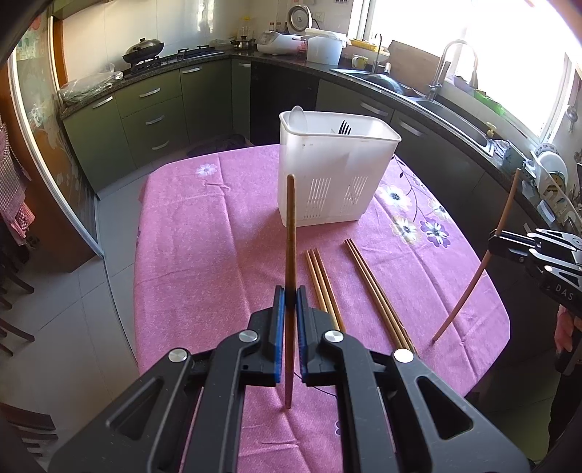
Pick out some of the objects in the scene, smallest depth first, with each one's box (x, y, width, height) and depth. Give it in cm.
- white plastic basket: [278, 111, 123, 115], 24.7 cm
- pink tablecloth: [134, 146, 375, 326], 29.3 cm
- silver faucet: [426, 39, 52, 62], 73.1 cm
- metal sink: [331, 69, 91, 29], 89.9 cm

